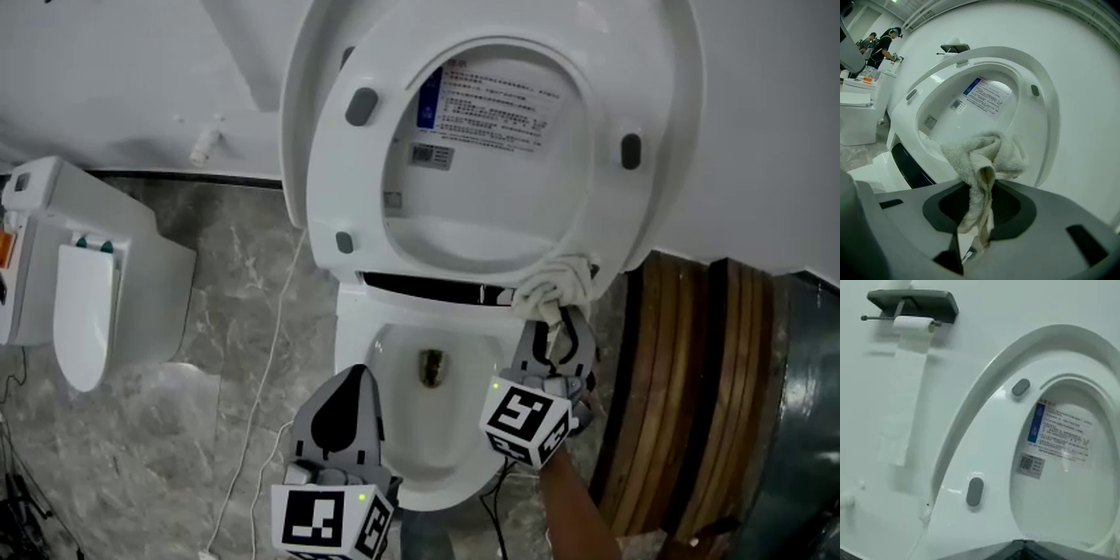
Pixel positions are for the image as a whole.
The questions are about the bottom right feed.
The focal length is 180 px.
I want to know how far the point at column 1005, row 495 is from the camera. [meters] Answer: Its depth is about 0.231 meters.
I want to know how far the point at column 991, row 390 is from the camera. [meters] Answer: Its depth is about 0.306 meters.
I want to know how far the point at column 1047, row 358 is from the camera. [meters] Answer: Its depth is about 0.362 meters.
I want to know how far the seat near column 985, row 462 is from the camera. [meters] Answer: Its depth is about 0.251 meters.
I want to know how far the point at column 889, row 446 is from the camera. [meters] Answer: Its depth is about 0.518 meters.
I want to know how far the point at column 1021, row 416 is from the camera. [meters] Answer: Its depth is about 0.278 meters.
